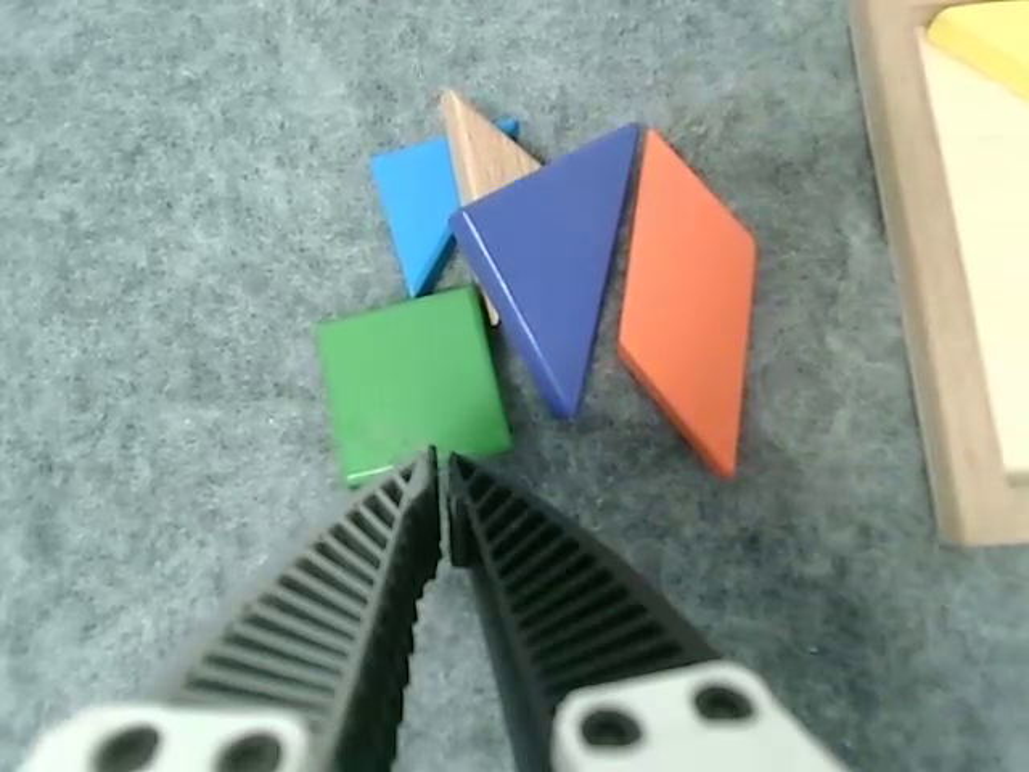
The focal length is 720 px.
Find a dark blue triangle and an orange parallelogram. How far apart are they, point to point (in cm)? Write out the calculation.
Dark blue triangle: pixel (555, 259), depth ~ 14.4 cm
Orange parallelogram: pixel (690, 296), depth ~ 14.4 cm
Gap in the image plane ~ 2.8 cm
Depth gap = 14.4 - 14.4 = 0.0 cm
Straight-line distance = sqrt(gap in the image plane**2 + depth gap**2) = sqrt(2.8**2 + 0.0**2) = 2.8 cm
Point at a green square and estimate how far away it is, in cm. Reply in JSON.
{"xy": [410, 378], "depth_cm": 14.1}
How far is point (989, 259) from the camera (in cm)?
14.6
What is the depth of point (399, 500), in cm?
11.8
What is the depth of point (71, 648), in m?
0.15
